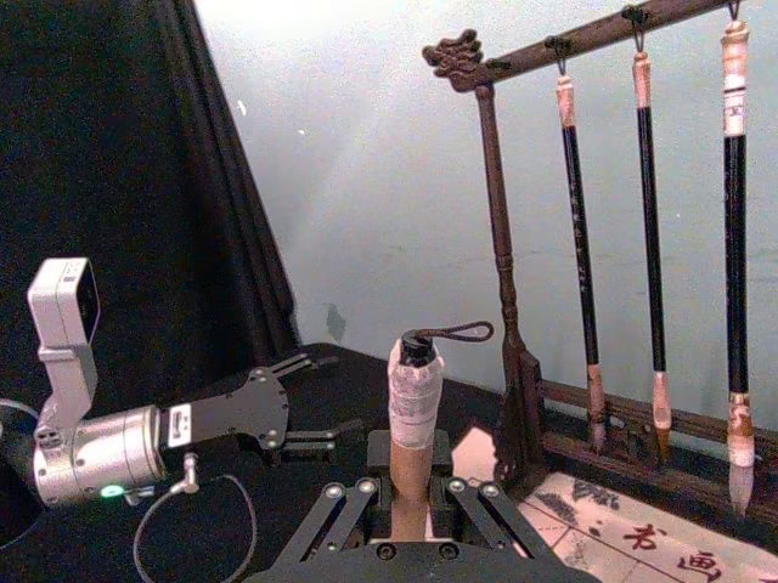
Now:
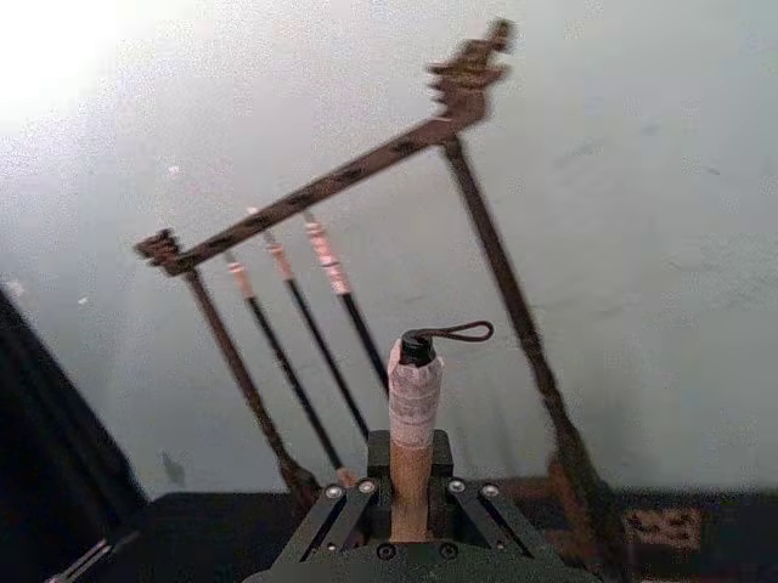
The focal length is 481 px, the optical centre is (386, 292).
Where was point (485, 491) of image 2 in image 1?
on the gripper
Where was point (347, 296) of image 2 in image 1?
[739, 140]
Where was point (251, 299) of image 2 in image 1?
[570, 128]
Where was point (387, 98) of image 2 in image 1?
out of view
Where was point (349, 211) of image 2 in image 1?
[690, 61]
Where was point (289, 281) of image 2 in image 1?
[644, 110]
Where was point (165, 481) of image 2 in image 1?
[323, 330]
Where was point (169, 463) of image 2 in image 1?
[334, 313]
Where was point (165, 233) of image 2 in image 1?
[470, 35]
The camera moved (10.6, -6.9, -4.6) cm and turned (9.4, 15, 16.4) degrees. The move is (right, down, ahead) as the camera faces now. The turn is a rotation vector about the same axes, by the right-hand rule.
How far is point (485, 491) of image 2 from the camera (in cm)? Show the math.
Match in image 1: it moves with the camera, so can't triangulate
Estimated depth: about 13.0 cm
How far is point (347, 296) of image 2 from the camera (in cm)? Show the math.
Match in image 1: (739, 140)
Lens distortion: small
With the camera's turn undone = (739, 140) rotated by (-9.4, -15, -16.4) degrees = (528, 175)
Parallax in x = 528 - 347 = 181 px
Pixels from centre = 528 - 386 = 142 px
Depth = (focal length * move right - pixels from centre * move ahead) / parallax = (481 * 10.6 - 142 * (-4.6)) / 181 = (5098.6 - (-653.2)) / 181 = 5751.8 / 181 = 31.8 cm
